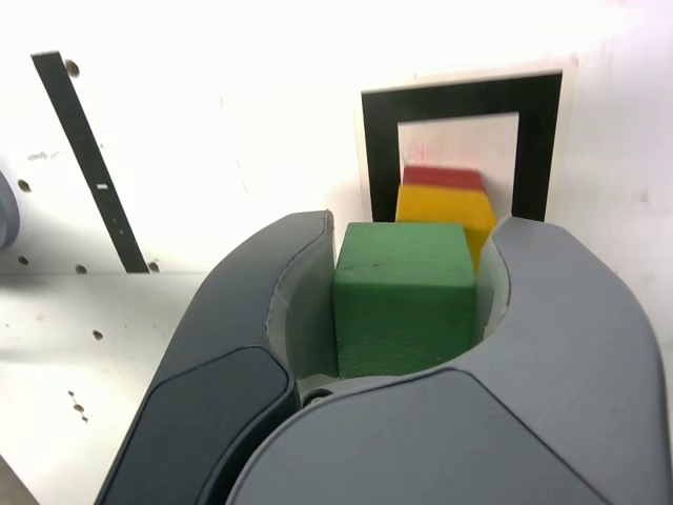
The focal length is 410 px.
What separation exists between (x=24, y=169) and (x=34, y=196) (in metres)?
0.02

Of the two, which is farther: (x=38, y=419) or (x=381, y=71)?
(x=38, y=419)

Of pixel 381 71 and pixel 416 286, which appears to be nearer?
pixel 416 286

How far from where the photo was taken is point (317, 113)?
0.23 metres

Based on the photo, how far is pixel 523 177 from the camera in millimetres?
223

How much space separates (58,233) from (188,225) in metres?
0.11

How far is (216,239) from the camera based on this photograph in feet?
0.91

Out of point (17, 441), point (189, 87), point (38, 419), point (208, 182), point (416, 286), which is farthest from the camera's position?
point (17, 441)

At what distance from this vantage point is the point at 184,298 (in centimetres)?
31.0

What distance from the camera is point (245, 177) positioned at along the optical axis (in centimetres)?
25.2

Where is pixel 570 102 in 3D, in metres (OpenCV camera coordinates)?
(0.118, -0.075, 0.201)

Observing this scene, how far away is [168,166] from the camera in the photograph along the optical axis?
0.26 m

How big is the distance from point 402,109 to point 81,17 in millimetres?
182

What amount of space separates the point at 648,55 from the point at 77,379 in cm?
48.5

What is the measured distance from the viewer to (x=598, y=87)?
196 mm

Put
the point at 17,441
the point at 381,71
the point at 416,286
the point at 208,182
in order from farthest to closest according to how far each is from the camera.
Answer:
the point at 17,441 → the point at 208,182 → the point at 381,71 → the point at 416,286

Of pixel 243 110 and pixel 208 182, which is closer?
pixel 243 110

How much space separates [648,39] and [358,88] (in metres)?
0.13

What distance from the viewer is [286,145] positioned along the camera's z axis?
0.781 feet

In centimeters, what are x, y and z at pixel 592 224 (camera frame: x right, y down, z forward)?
(14.6, -1.6, 22.9)

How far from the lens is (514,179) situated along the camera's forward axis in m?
0.23

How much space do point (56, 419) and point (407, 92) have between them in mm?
473

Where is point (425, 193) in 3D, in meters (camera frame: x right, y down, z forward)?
(0.042, -0.028, 0.189)
